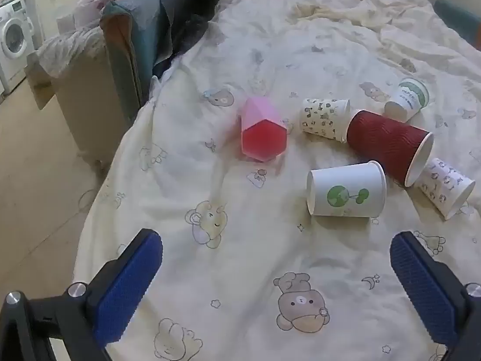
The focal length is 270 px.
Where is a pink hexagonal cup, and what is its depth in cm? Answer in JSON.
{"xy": [263, 140], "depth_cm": 36.0}
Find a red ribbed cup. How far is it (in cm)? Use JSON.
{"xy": [400, 148], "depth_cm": 33.0}
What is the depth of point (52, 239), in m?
0.699
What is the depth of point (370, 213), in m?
0.290
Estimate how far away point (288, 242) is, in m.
0.286
